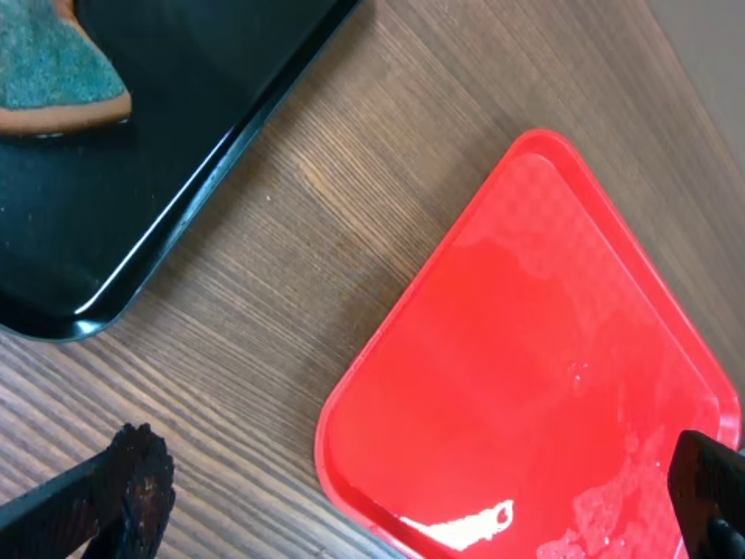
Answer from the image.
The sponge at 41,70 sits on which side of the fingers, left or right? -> left
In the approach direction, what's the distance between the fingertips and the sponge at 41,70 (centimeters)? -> 13.7
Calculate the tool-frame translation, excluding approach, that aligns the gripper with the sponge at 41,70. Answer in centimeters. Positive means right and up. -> (-14.6, 6.1)
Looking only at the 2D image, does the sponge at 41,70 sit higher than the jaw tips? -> yes
